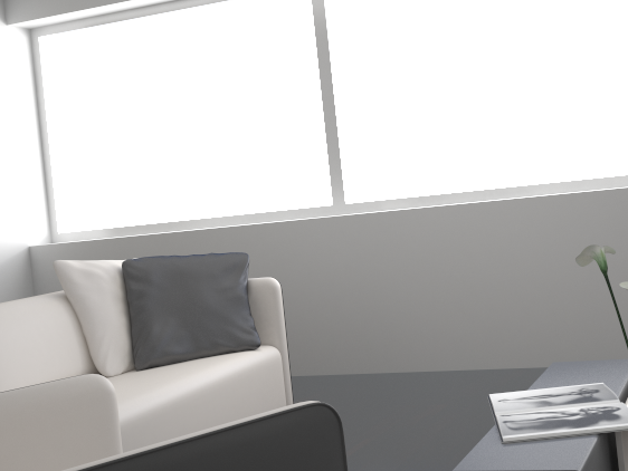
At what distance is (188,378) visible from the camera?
3621 mm

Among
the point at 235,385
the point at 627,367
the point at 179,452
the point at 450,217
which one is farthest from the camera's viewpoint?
the point at 450,217

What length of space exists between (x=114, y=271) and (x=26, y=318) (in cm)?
49

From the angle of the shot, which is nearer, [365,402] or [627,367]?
[627,367]

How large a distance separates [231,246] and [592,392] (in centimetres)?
320

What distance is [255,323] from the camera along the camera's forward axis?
4.29m

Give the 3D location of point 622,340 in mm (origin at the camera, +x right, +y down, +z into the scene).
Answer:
(1524, 524, 4770)

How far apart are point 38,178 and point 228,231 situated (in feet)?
4.98

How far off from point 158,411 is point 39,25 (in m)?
3.79

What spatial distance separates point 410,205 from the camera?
5.43 m

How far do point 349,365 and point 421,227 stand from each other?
0.88m

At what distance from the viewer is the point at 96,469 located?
51.5 inches

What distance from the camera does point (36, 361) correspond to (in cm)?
373

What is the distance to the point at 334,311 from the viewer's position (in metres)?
5.46

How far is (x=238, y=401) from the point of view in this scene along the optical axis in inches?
152

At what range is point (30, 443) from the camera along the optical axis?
198 cm

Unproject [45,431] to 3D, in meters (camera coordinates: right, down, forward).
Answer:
(-0.52, 0.38, 2.00)

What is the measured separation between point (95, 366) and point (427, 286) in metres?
1.92

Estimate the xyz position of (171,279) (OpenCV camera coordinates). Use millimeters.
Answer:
(-587, 180, 4193)

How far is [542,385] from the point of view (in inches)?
120

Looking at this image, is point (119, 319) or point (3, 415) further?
point (119, 319)

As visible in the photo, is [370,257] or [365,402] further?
[370,257]

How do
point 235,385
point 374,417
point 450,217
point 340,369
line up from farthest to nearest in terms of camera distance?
point 340,369 → point 450,217 → point 374,417 → point 235,385
